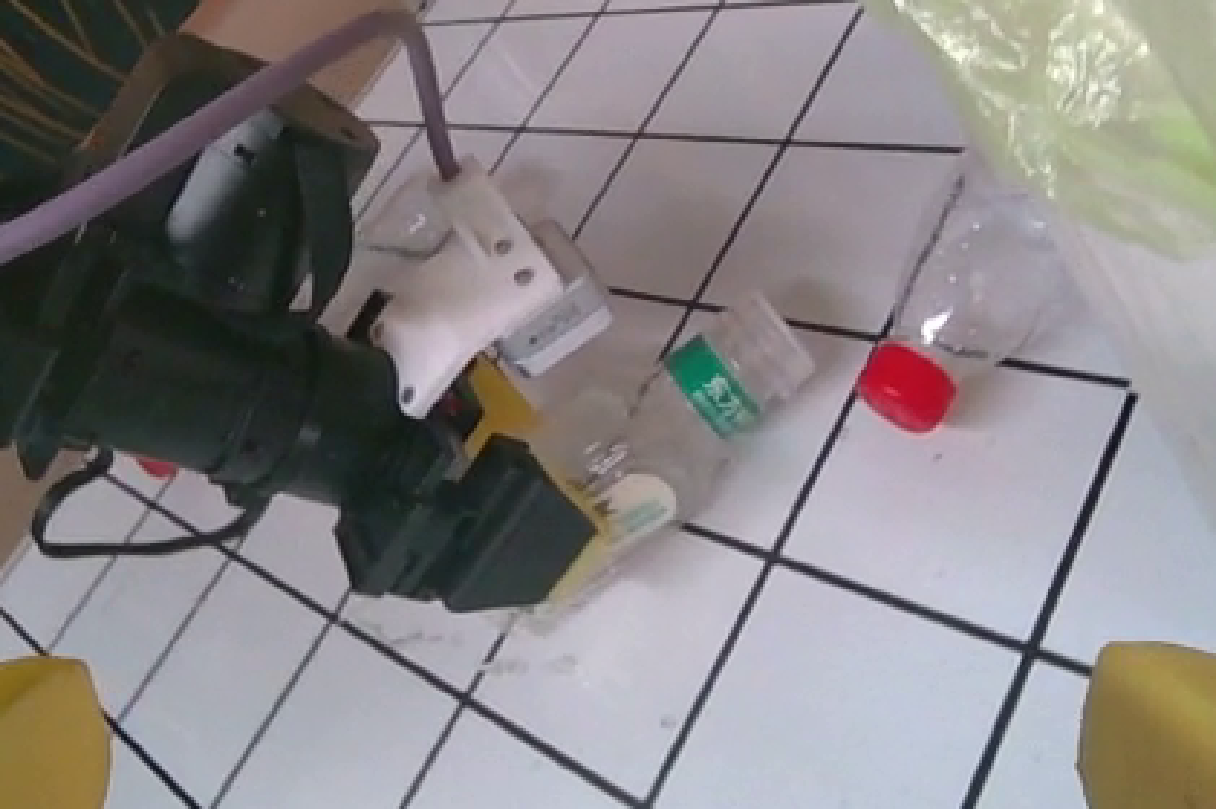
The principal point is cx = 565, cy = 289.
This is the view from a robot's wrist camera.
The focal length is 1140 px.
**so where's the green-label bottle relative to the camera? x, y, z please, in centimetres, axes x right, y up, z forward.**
5.9, -3.8, 44.3

